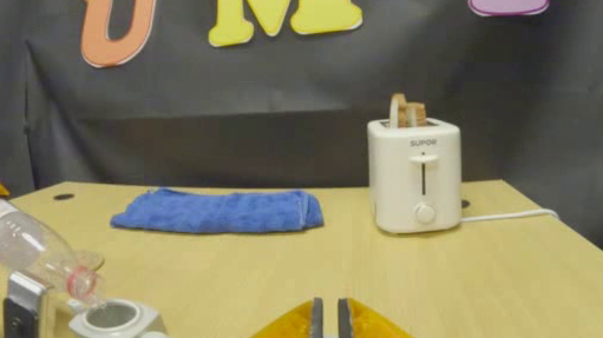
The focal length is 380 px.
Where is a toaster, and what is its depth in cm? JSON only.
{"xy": [414, 173], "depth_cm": 48.6}
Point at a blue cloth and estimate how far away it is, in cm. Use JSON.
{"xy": [217, 210], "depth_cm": 58.9}
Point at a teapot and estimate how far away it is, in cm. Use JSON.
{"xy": [122, 336], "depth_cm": 17.9}
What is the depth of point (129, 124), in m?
0.855
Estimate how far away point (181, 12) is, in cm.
82.2
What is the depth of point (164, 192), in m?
0.691
